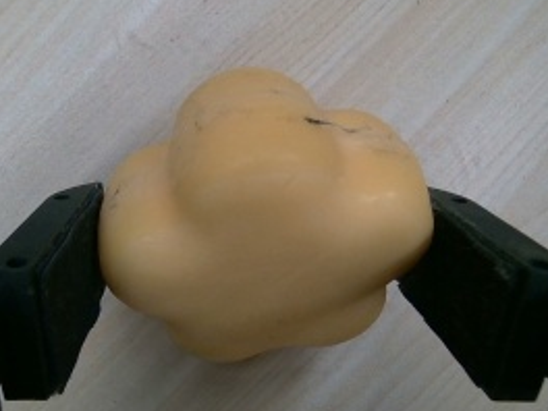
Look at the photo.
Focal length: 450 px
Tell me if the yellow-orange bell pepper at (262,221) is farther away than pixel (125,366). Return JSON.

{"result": false}

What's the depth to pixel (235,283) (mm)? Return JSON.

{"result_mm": 76}

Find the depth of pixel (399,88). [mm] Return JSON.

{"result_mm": 141}

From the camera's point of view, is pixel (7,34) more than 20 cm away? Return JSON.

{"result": false}

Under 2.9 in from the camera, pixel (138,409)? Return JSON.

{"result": false}

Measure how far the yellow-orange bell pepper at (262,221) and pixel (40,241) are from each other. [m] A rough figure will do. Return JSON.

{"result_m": 0.04}

